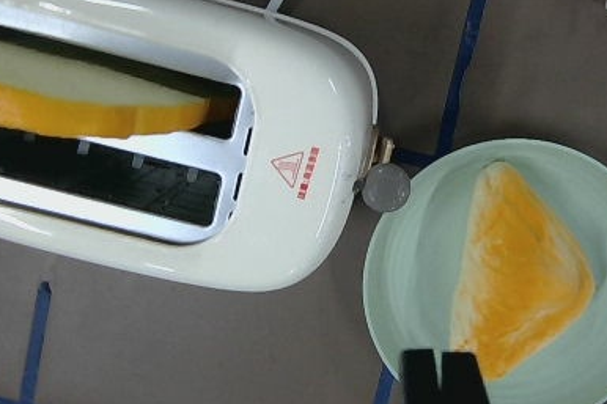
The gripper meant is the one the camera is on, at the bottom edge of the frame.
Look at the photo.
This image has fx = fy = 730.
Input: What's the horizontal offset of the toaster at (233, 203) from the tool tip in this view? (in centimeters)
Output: left: 8.2 cm
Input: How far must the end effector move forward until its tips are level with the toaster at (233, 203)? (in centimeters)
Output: 18.3 cm
